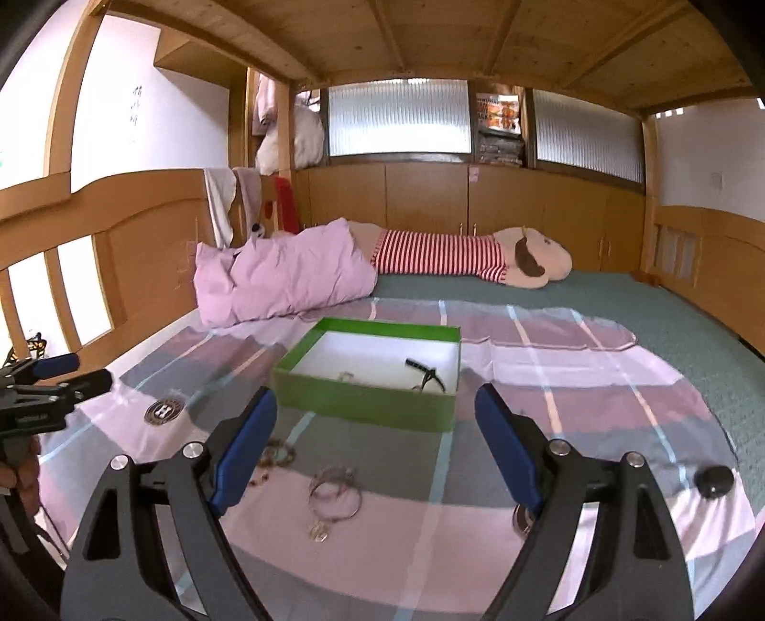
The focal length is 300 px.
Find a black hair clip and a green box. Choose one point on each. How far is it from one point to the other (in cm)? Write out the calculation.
Black hair clip: at (429, 374), depth ≈ 39.7 cm
Green box: at (373, 347), depth ≈ 57.9 cm
Gap in the image plane ≈ 8.2 cm
Depth gap = 57.9 - 39.7 = 18.2 cm
Total distance = √(gap in the image plane² + depth gap²) = √(8.2² + 18.2²) = 20.0 cm
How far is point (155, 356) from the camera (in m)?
0.568
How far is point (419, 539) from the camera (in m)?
0.233
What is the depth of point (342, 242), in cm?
90.6
